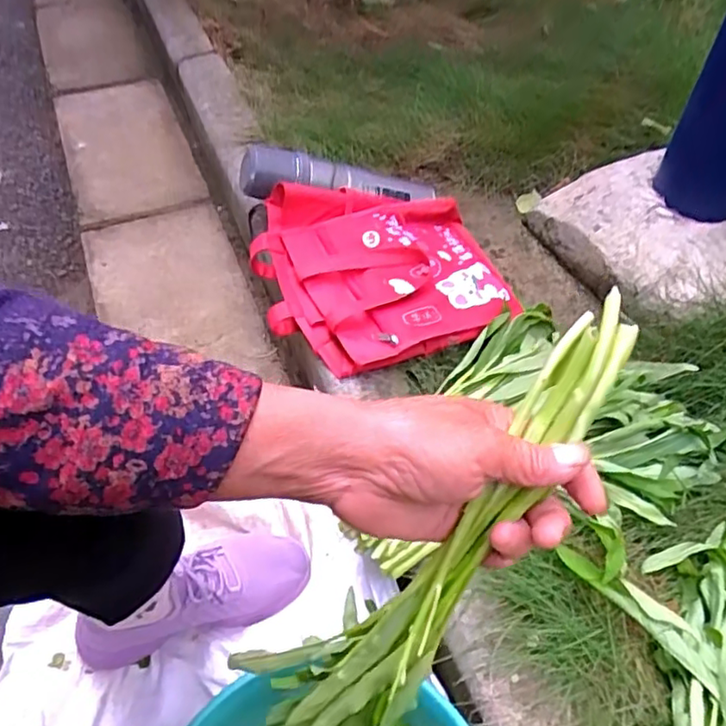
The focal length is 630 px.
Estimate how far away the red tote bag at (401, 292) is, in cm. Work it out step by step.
Endpoints: (254, 272), (499, 272)
Real size ≈ 31.0 cm
Size in pixels = 499 − 254 = 245 px
Distance from the camera = focal length × real size ÷ size in pixels = 630 × 31.0 ÷ 245 = 79.7 cm
